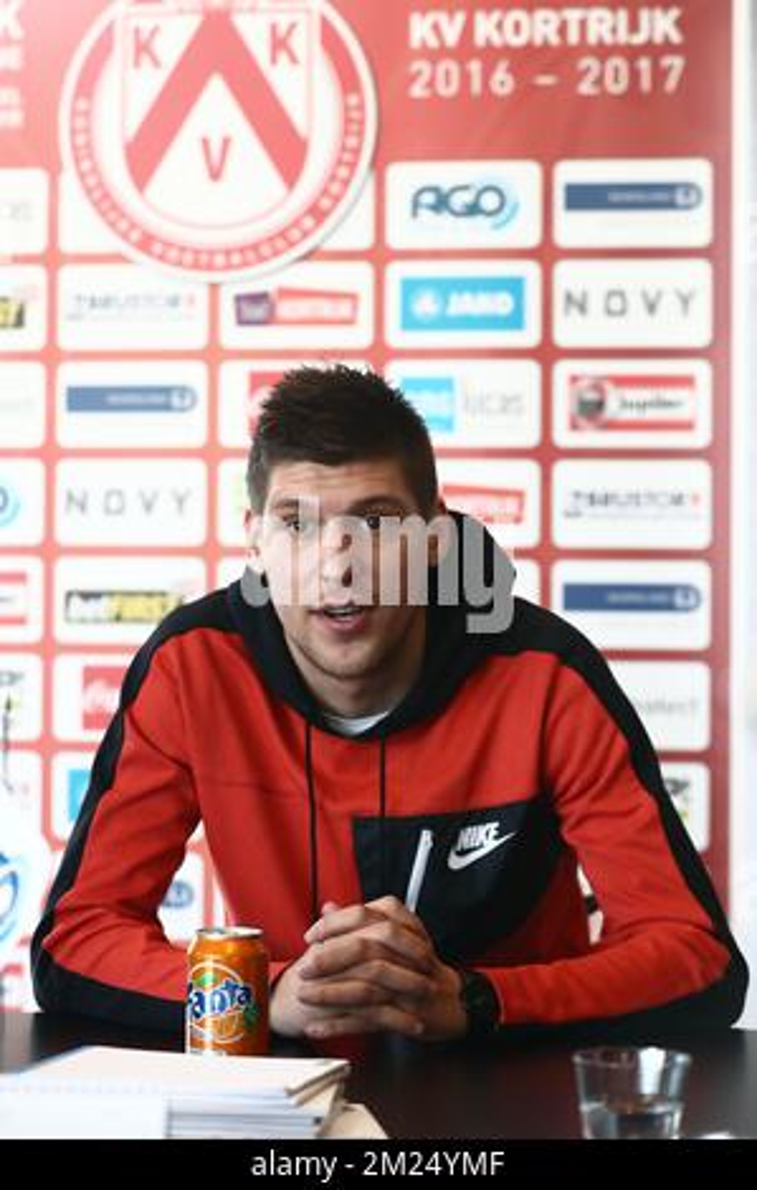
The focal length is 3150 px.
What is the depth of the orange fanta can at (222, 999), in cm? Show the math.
Opposite edges: (229, 926), (227, 1055)
Physical size ~ 10.7 cm
Size in pixels = sqrt((229 - 227)**2 + (1055 - 926)**2) = 129 px
Distance = focal length * physical size / size in pixels = 3150 * 10.7 / 129 = 261.3 cm
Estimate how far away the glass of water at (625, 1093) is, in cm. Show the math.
Opposite edges: (572, 1062), (691, 1062)
Physical size ~ 8.7 cm
Size in pixels = 691 - 572 = 119 px
Distance = focal length * physical size / size in pixels = 3150 * 8.7 / 119 = 230.3 cm
